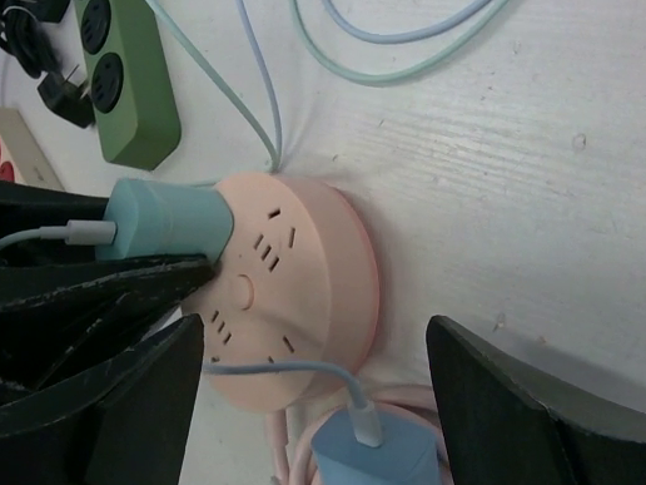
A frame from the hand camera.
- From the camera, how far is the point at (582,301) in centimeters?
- 15.6 cm
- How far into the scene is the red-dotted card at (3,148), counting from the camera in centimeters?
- 42.4 cm
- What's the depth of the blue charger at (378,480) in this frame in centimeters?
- 15.4 cm
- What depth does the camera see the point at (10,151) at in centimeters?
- 41.7 cm
